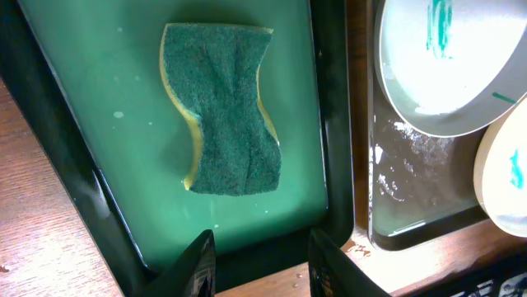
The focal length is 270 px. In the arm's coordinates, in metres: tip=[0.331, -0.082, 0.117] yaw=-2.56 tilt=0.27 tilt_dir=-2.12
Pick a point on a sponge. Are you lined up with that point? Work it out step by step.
Sponge: at (222, 107)
Where the gripper would land: (228, 150)
Gap right in the picture: about -0.002 m
Gap up in the picture: about 0.029 m
Picture right, in the arm's axes = (cos(yaw), sin(yaw)) = (cos(-2.56), sin(-2.56)) = (-0.836, -0.549)
Picture up, in the arm's axes = (-sin(yaw), cos(yaw)) = (0.549, -0.836)
Move = gap right * picture right + gap up * picture up = -0.002 * (-0.836, -0.549) + 0.029 * (0.549, -0.836) = (0.018, -0.023) m
Target = tip + move = (0.331, -0.082) + (0.018, -0.023) = (0.349, -0.105) m
Length of the move = sqrt(0.018^2 + (-0.023)^2) = 0.029 m
Lined up (within 0.02 m)? 0.029 >= 0.02, so no
